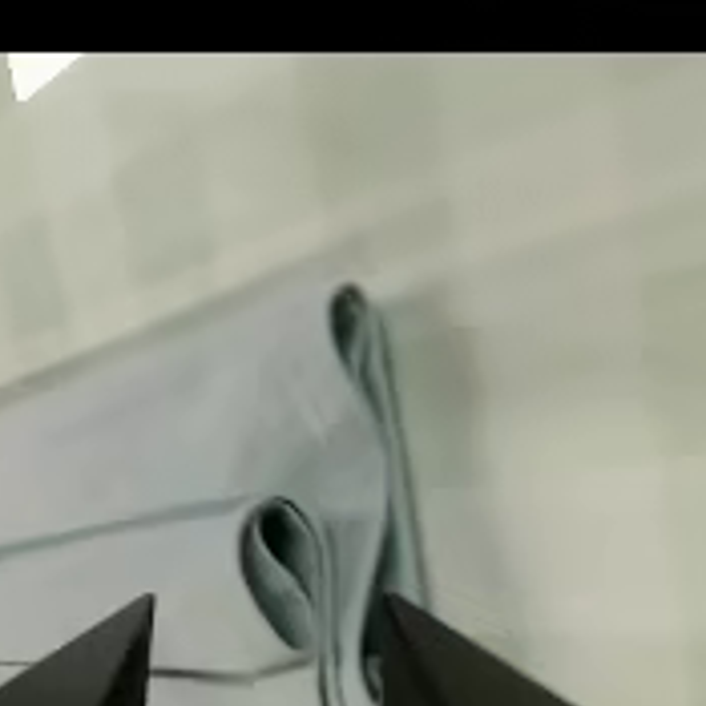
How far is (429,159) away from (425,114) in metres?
0.01

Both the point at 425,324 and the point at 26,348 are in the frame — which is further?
the point at 26,348

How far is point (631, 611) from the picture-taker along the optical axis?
0.733ft

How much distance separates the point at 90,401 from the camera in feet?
1.13

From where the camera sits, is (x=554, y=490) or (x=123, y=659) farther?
(x=554, y=490)

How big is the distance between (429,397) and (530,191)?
5.9 centimetres

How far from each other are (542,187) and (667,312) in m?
0.04

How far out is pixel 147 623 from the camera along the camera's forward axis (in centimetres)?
17.2

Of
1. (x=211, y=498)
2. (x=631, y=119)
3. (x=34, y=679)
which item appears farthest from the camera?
(x=211, y=498)

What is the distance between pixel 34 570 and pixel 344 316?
0.21 m

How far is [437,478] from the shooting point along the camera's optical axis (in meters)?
0.25

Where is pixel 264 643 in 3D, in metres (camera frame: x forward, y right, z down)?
(0.299, -0.029, 0.097)

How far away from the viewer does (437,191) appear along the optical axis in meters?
0.24

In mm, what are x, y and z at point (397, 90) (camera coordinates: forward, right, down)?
(250, 11, -68)

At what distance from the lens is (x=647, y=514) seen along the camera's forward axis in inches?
8.62

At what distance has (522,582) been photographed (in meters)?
0.24

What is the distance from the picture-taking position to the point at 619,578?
225 mm

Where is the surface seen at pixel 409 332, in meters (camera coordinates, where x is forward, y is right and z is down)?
(0.254, 0.015, -0.005)

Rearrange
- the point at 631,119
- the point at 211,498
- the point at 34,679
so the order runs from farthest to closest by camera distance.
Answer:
the point at 211,498, the point at 631,119, the point at 34,679

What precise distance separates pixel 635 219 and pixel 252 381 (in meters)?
0.13

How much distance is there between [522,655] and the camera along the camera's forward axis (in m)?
0.24

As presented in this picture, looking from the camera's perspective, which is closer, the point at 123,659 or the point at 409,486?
the point at 123,659
